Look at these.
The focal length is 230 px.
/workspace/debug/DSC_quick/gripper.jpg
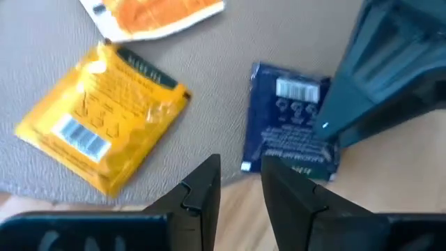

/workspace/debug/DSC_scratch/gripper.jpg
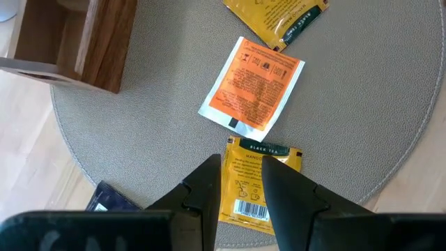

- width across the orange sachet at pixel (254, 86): 6.7 cm.
